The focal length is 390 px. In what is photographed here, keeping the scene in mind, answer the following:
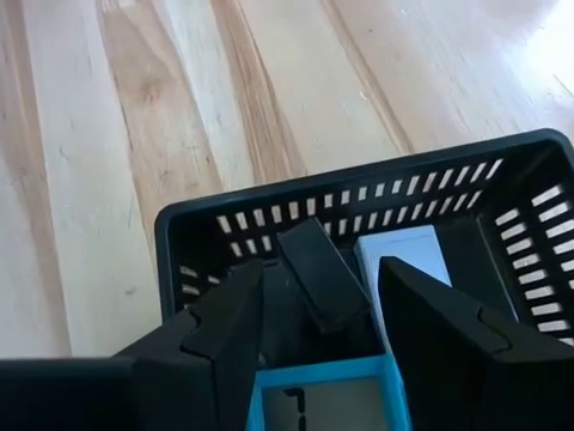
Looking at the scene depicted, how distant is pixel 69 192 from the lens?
204 mm

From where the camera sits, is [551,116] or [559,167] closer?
[559,167]

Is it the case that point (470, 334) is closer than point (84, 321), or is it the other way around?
point (470, 334)

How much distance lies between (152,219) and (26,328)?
2.94 inches

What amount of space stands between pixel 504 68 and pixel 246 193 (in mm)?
176

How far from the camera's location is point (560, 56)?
0.22m

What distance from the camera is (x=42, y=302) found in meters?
0.18

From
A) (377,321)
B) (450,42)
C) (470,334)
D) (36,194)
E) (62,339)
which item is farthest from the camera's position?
(450,42)

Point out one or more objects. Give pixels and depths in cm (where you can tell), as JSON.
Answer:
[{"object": "black tray", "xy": [535, 228], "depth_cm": 15.7}, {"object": "teal block", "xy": [324, 393], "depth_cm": 14.7}, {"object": "flat grey-black rectangle", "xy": [321, 278], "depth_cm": 12.2}, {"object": "pale card", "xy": [405, 259]}]

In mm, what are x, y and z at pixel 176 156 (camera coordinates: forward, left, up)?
(208, 59, 31)

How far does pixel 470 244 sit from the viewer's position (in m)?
0.18

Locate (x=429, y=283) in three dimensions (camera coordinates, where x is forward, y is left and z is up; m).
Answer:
(0.087, -0.032, -0.015)

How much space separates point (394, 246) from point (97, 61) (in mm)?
201

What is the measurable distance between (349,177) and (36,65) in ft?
0.69

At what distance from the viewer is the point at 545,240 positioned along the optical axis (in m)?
0.15

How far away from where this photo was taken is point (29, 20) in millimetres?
246

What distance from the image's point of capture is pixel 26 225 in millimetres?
198

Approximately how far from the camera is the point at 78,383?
35 millimetres
